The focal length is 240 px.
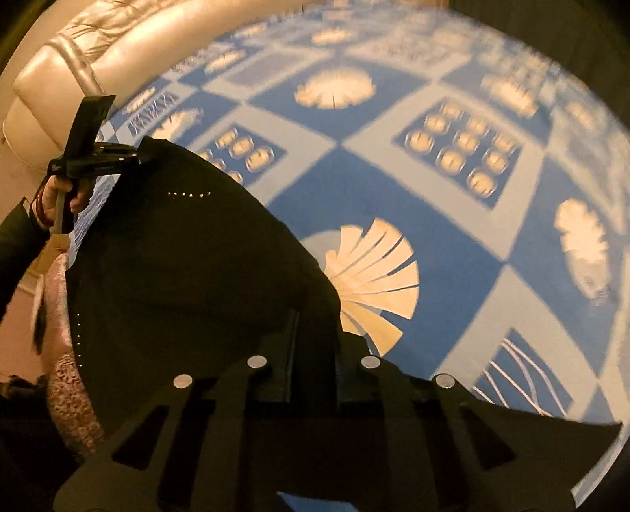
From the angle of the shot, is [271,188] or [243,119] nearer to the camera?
[271,188]

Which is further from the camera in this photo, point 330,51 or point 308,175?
point 330,51

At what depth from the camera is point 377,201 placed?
8.96 inches

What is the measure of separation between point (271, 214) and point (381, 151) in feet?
0.468

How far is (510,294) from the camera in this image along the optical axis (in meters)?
0.166

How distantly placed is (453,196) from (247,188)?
0.226 meters

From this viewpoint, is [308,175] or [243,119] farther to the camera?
[243,119]

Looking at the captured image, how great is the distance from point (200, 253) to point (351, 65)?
42.6 centimetres

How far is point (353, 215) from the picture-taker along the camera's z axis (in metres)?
0.226

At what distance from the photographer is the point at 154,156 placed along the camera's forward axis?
268mm

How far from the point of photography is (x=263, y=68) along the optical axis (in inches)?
16.29

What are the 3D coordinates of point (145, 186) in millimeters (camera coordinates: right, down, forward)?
(-237, -95, 270)

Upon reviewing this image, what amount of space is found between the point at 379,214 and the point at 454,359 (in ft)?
0.485

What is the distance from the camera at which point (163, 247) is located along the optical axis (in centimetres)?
22.6

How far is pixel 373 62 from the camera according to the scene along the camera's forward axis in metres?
0.350

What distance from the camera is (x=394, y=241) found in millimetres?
208

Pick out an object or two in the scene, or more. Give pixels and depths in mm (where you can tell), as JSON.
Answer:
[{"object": "cream tufted headboard", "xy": [67, 59]}, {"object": "pants", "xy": [189, 268], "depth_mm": 204}, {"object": "patterned slipper", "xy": [67, 378]}]

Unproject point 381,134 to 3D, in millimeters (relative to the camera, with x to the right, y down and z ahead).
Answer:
(82, -146, 263)
